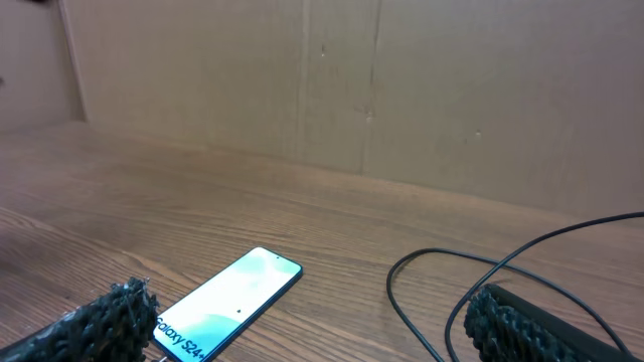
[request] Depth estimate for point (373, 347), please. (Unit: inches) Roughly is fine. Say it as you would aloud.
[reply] twelve inches
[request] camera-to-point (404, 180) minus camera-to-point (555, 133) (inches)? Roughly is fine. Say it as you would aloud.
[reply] five inches
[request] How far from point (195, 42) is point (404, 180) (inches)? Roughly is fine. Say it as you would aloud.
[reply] twenty-one inches
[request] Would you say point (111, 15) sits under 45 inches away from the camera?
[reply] yes
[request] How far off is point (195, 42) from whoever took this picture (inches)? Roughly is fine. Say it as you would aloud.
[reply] twenty-eight inches
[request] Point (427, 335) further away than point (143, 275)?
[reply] no
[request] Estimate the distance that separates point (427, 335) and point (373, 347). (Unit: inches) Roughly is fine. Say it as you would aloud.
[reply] two inches
